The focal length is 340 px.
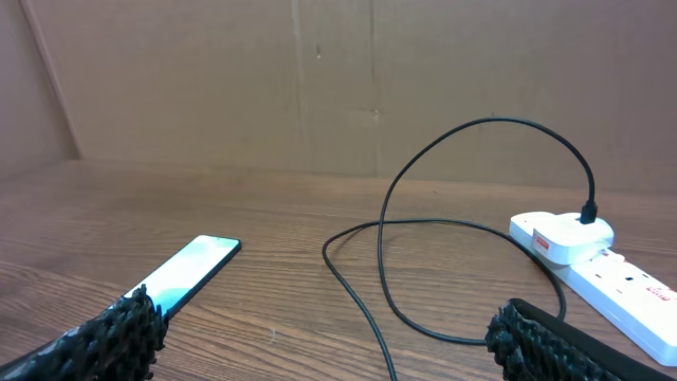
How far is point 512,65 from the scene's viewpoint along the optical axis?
51.4 centimetres

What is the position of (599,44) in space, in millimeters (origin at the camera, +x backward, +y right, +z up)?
(-469, 364, 199)

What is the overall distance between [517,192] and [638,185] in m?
0.172

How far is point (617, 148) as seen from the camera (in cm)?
51.0

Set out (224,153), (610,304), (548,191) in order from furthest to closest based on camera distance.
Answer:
(224,153), (548,191), (610,304)

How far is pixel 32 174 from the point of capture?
86.8cm

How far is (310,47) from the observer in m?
0.607

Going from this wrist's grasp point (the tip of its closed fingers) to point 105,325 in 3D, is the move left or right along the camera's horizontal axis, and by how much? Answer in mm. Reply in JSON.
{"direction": "left", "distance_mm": 49}

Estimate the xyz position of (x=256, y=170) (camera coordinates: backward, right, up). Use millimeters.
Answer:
(-742, -170, 39)

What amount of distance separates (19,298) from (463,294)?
51.8 cm

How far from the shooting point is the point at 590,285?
0.321 meters

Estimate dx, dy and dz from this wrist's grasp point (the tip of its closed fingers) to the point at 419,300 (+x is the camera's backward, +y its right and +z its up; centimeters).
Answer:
(-26.0, 8.7, -8.0)

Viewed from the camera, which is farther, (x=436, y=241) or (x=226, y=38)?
(x=226, y=38)

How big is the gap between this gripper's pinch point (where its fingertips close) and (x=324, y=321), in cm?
26.4

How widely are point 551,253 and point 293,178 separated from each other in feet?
1.519

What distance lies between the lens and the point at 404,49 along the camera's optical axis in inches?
21.90

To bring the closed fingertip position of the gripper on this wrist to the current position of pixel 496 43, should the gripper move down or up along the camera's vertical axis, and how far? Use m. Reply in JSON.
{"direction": "up", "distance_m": 0.252}

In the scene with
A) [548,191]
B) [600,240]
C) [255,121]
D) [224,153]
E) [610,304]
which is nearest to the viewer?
[610,304]

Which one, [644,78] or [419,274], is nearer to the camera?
[419,274]

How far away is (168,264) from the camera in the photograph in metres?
0.437

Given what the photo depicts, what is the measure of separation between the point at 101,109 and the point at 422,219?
81.9cm

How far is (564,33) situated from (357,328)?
48.7 centimetres

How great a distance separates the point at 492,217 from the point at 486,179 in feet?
0.411

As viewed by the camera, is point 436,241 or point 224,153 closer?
point 436,241

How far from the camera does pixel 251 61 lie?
65.6cm

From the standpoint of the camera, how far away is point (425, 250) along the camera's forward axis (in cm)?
43.0

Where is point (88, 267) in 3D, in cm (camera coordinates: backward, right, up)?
(-46.0, -33.4, -10.6)
